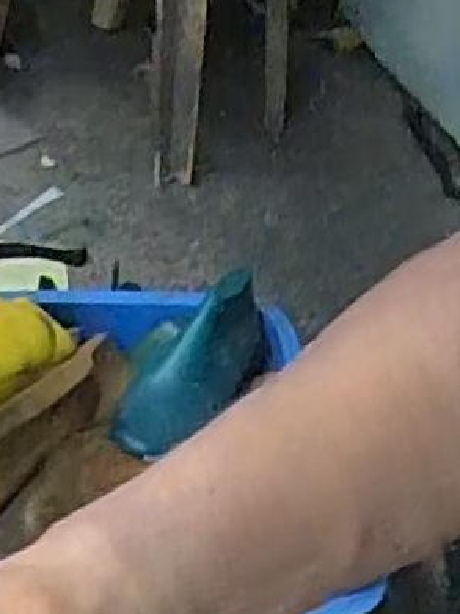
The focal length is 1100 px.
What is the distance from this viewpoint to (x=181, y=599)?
0.920 feet

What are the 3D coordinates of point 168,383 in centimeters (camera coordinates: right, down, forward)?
(-5.4, 6.6, 96.2)

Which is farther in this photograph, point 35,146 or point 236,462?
point 35,146

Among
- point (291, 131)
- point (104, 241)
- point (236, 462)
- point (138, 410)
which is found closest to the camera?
point (236, 462)

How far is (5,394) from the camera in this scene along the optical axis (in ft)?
3.021

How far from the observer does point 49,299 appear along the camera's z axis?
1083 mm

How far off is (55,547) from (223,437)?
69 millimetres

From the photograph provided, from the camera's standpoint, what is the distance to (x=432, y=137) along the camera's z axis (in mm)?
2083

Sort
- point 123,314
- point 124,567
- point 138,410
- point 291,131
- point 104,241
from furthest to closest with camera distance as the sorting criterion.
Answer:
point 291,131 > point 104,241 > point 123,314 > point 138,410 > point 124,567

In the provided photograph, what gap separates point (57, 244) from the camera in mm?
1572

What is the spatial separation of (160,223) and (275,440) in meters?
1.365

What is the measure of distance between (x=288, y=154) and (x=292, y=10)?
24.9cm

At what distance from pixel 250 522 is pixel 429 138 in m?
1.855

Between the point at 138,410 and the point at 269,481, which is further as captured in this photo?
the point at 138,410

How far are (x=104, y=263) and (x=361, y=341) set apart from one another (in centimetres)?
124.9

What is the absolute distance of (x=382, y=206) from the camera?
2006 millimetres

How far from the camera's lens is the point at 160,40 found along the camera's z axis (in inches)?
65.38

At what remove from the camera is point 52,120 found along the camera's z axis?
184.1cm

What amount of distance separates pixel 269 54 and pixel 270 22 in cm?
5.9

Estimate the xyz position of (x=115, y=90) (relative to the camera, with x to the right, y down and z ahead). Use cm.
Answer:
(-21.3, -40.4, 201.5)

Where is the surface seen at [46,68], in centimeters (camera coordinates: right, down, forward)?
(-33.2, -43.2, 194.9)

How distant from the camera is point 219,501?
0.299 m

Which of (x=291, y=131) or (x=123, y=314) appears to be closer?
(x=123, y=314)
